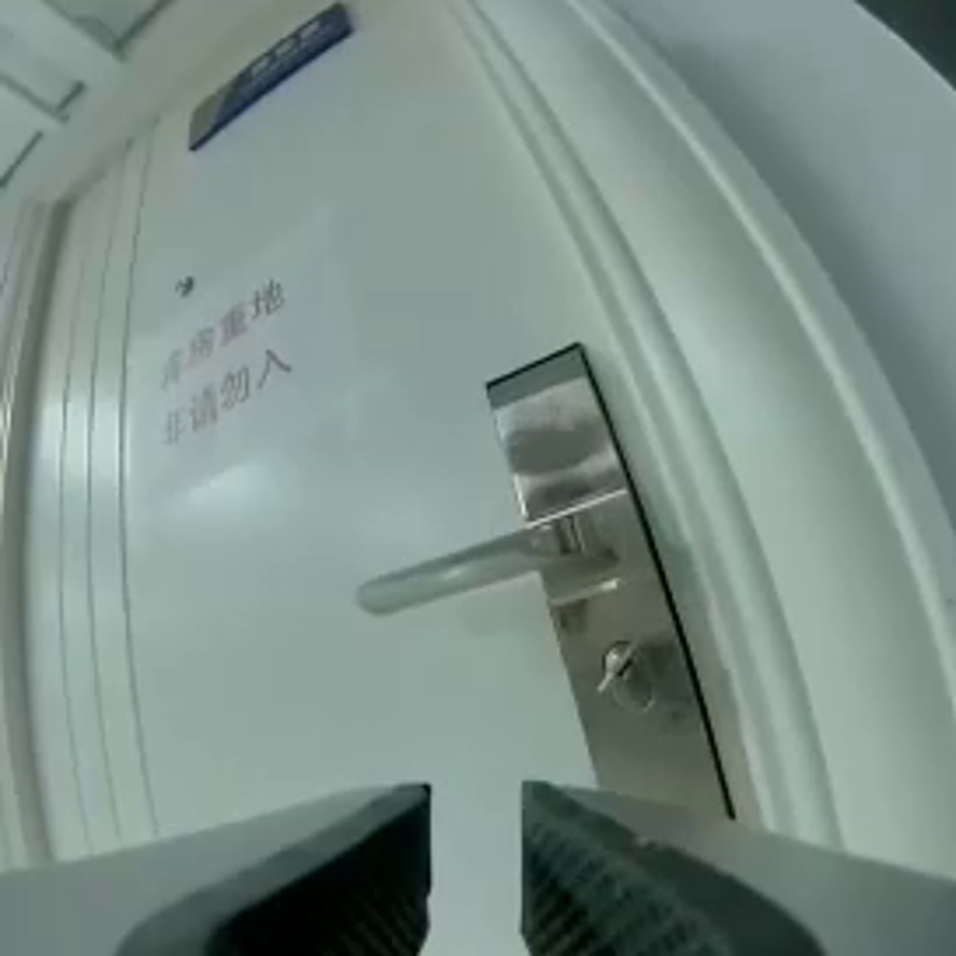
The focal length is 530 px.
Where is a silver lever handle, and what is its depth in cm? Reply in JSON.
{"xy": [551, 551], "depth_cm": 25.6}
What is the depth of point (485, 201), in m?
0.386
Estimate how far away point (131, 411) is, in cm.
55.1
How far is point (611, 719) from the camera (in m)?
0.279
